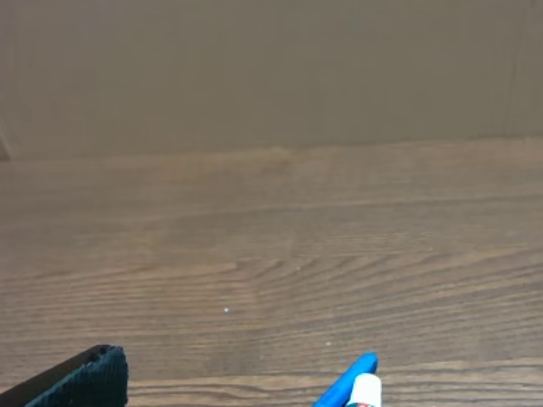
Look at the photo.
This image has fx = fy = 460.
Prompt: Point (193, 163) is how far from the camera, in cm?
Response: Depth: 59.4 centimeters.

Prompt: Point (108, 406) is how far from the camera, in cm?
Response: Depth: 9.4 centimeters.

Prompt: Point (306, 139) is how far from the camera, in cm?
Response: Depth: 60.4 centimeters.

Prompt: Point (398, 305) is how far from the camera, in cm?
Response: Depth: 33.2 centimeters.

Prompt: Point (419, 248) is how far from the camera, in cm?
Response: Depth: 39.0 centimeters.

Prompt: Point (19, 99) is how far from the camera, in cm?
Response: Depth: 61.6 centimeters.

